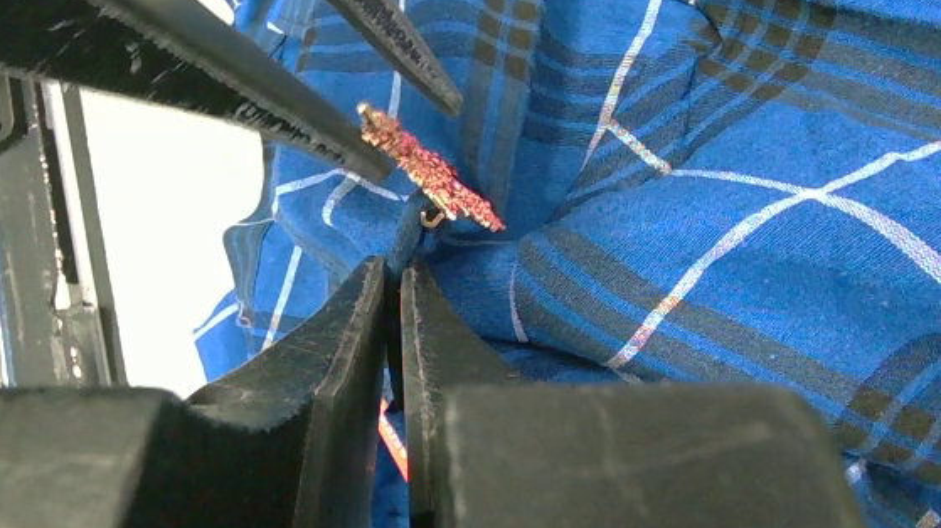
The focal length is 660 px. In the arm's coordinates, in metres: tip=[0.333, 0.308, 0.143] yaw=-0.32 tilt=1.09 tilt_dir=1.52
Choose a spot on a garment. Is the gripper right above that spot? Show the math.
Garment: at (684, 26)
Spot straight below the gripper: (392, 271)
Gap right in the picture ≈ 0.058 m
Gap up in the picture ≈ 0.073 m
Picture right, in the arm's axes = (cos(yaw), sin(yaw)) = (cos(-0.32), sin(-0.32)) = (0.949, -0.315)
Picture up, in the arm's axes = (-sin(yaw), cos(yaw)) = (0.315, 0.949)
Move = gap right * picture right + gap up * picture up = 0.058 * (0.949, -0.315) + 0.073 * (0.315, 0.949) = (0.078, 0.051) m
Target = tip + move = (0.333, 0.308) + (0.078, 0.051) = (0.411, 0.359) m
Distance to move = sqrt(0.078^2 + 0.051^2) = 0.093 m
Lined up (within 0.02 m)? 0.093 >= 0.02, so no
